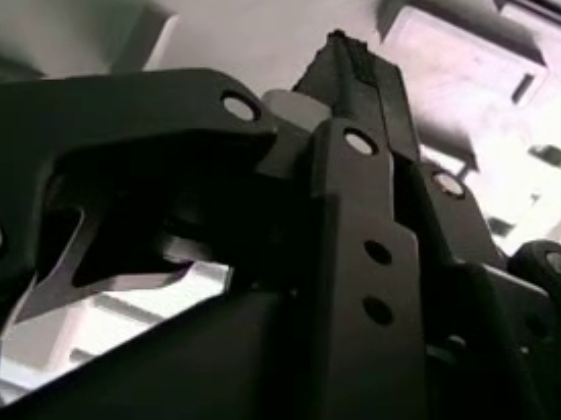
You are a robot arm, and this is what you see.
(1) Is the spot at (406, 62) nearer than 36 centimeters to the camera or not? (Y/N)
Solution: Y
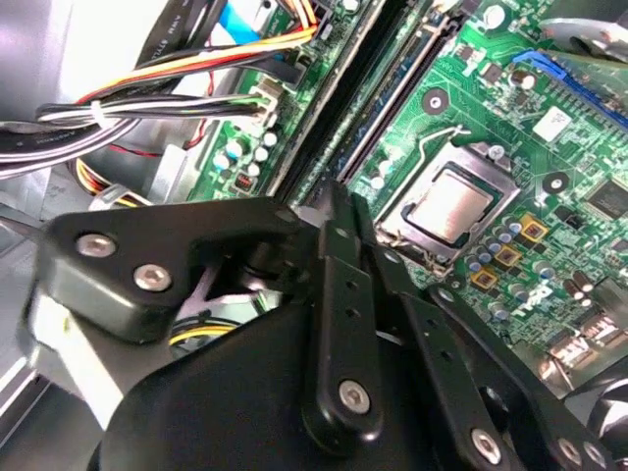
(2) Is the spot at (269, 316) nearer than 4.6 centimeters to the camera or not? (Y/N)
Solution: N
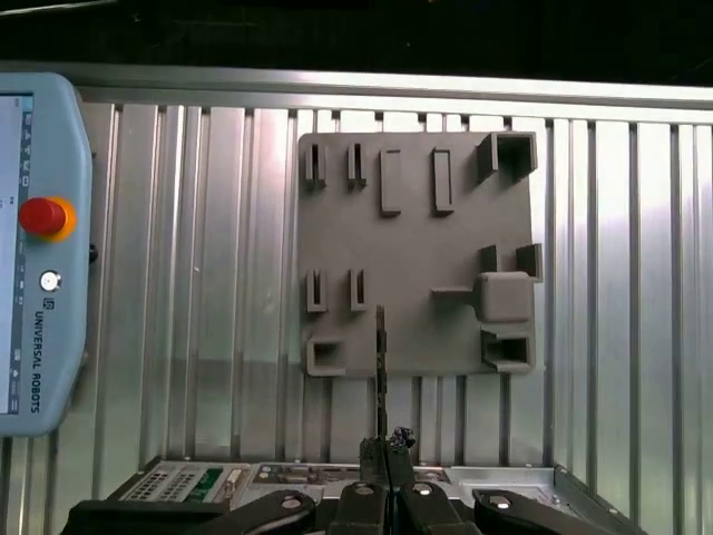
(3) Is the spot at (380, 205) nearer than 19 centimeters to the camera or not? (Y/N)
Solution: N
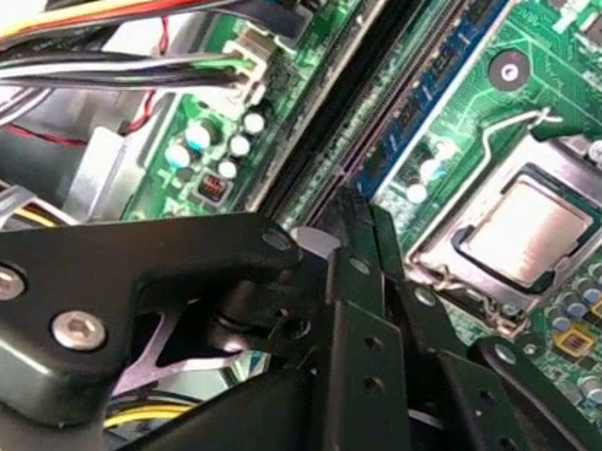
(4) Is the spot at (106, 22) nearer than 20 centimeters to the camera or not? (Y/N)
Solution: Y
